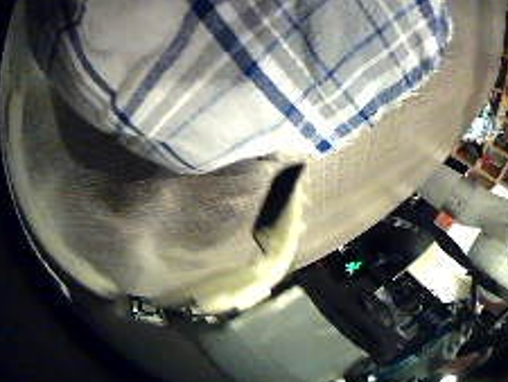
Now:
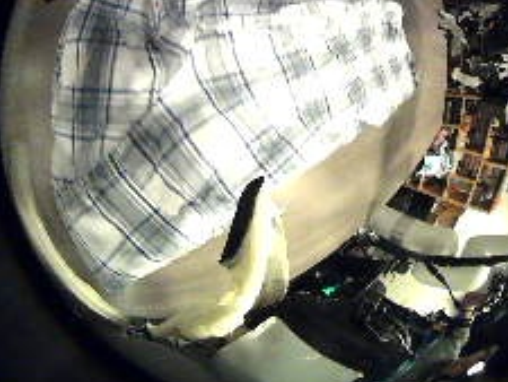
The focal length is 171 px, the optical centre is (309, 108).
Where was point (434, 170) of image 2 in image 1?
[475, 134]
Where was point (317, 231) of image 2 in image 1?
[358, 191]
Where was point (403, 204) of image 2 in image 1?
hidden
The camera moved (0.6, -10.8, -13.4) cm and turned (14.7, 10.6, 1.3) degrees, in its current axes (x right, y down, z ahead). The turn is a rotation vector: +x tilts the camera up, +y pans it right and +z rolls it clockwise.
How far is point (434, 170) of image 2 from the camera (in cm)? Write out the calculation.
Match in image 1: (475, 134)
Lens distortion: too large to triangulate
Depth by eye ≈ 134.0 cm
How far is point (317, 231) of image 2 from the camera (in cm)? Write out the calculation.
Match in image 1: (358, 191)
Lens distortion: too large to triangulate
Depth by eye ≈ 23.8 cm
